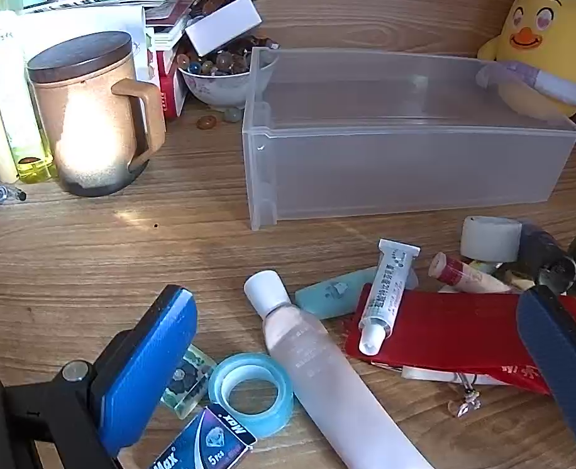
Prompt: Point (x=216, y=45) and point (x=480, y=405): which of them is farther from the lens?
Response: My answer is point (x=216, y=45).

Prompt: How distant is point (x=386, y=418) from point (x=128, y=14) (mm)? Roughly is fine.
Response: Straight line: 330 mm.

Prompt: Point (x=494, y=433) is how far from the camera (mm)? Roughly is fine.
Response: Close to 156 mm.

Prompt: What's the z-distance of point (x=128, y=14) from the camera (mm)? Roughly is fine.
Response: About 262 mm from the camera.

